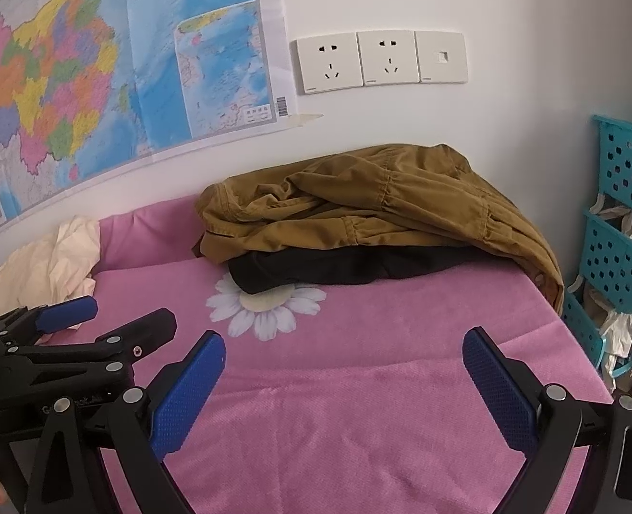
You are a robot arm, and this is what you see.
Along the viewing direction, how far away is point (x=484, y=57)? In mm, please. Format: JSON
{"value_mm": 321}
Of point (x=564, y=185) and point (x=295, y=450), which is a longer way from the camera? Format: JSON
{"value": "point (x=564, y=185)"}
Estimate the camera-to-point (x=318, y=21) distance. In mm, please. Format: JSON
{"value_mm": 301}
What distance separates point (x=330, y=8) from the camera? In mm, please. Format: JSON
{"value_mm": 291}
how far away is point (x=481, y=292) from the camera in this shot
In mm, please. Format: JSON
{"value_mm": 256}
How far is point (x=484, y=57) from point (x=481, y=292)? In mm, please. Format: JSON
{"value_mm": 356}
